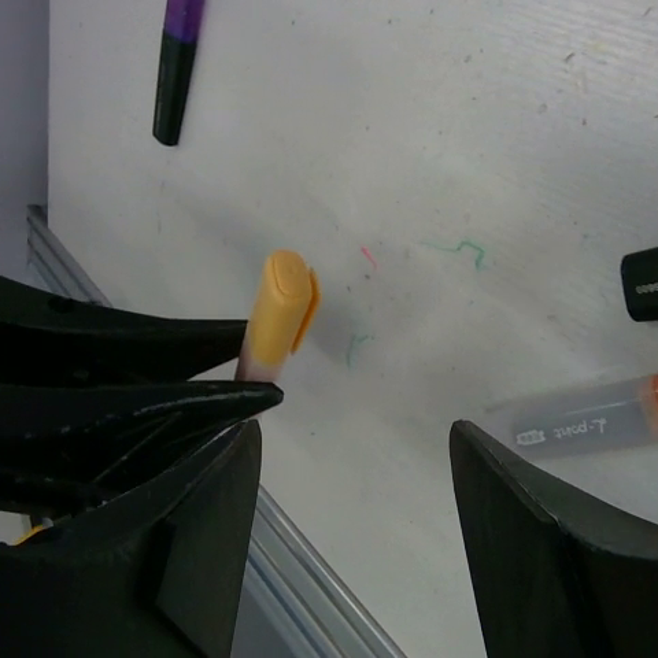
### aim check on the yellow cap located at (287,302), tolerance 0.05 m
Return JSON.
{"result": true}

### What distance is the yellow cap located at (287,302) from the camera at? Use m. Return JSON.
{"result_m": 0.17}

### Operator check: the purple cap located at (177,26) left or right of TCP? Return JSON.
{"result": "left"}

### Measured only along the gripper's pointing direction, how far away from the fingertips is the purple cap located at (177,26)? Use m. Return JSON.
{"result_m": 0.29}

